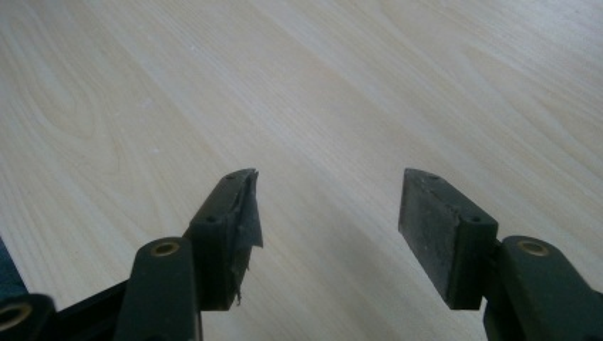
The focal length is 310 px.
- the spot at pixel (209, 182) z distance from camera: 163 mm.
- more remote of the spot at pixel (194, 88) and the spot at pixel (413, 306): The spot at pixel (194, 88).
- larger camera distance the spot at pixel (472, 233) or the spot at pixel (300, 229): The spot at pixel (300, 229).
